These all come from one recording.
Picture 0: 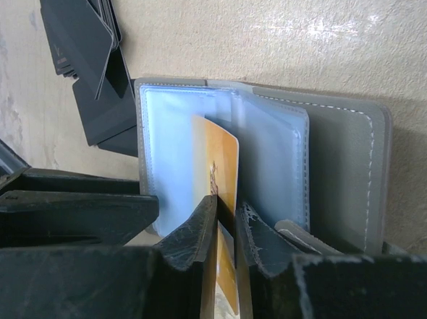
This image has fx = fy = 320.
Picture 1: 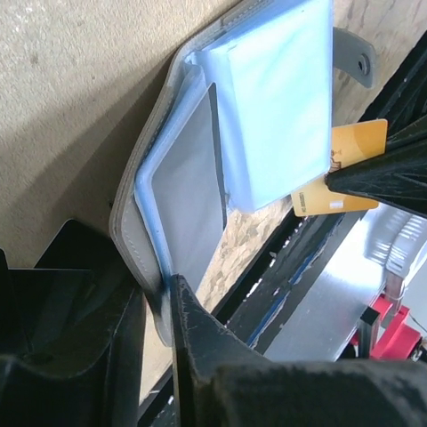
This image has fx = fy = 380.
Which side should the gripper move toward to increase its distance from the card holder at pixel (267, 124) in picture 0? left
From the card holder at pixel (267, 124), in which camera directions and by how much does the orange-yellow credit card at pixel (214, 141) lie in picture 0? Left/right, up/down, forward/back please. left 2.3 centimeters, down 0.7 centimeters, forward 1.8 centimeters
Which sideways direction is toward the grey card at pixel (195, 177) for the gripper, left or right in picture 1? right
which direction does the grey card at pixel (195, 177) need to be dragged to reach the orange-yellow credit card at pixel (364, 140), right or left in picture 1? right
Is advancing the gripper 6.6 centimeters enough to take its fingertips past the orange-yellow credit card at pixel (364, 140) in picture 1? no
